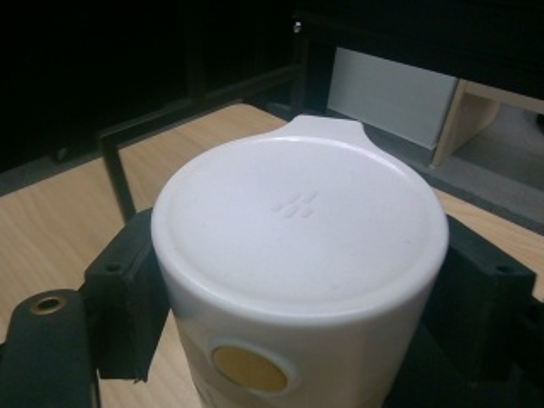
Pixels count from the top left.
Q: Please report the distance between the lens and the point at 216,194. (Unit: centimeters)
A: 8.5
Q: Which is closer: the point at 182,369, the point at 230,322?
A: point at 230,322
Q: Check whether the distance from the camera to the point at 354,223 exceeds 4.8 centimetres. Write 1 for yes and 0 for no.
A: 1
Q: Tell me whether the point at 177,141 is closer to the camera than the point at 284,322. Write 1 for yes and 0 for no.
A: 0
Q: What depth would a depth sensor at the camera report for the point at 495,160 (centimeters)?
A: 172.4
Q: Q: distance between the point at 354,223 and the point at 495,160 (centimeters)?
A: 193.6
Q: The point at 177,141 to the point at 216,194, how far (centimeters)?
A: 52.7
